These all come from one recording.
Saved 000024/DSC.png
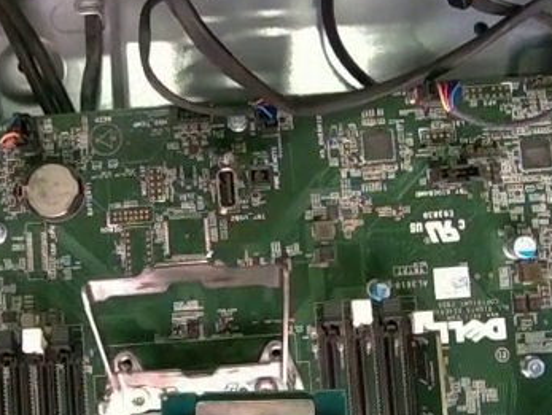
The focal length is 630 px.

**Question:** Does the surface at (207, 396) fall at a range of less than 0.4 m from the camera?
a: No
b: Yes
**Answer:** b: Yes

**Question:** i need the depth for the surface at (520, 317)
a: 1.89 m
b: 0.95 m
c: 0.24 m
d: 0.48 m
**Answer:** c: 0.24 m

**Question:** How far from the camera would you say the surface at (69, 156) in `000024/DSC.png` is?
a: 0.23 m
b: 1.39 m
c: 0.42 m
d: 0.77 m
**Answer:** a: 0.23 m

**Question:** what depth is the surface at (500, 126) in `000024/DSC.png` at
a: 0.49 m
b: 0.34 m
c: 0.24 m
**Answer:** c: 0.24 m

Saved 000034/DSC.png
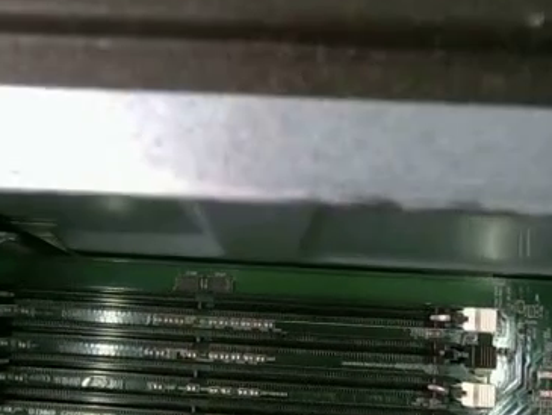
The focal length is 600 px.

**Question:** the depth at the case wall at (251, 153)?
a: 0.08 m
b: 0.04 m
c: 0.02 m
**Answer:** b: 0.04 m

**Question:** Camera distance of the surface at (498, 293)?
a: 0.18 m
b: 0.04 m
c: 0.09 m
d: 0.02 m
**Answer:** a: 0.18 m

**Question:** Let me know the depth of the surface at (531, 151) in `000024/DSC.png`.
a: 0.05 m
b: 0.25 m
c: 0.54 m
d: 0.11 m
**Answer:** b: 0.25 m

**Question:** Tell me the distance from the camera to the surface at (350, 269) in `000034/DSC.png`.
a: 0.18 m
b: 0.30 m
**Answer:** a: 0.18 m

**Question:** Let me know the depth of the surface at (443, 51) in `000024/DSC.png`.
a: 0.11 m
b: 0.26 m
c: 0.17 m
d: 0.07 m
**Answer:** b: 0.26 m

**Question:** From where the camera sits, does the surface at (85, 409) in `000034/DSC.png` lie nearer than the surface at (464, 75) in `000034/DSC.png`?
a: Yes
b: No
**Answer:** b: No

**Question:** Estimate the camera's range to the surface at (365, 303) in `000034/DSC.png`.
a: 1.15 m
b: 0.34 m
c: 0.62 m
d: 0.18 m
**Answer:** d: 0.18 m

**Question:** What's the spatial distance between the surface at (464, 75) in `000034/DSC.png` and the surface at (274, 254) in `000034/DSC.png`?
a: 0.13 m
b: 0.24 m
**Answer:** a: 0.13 m

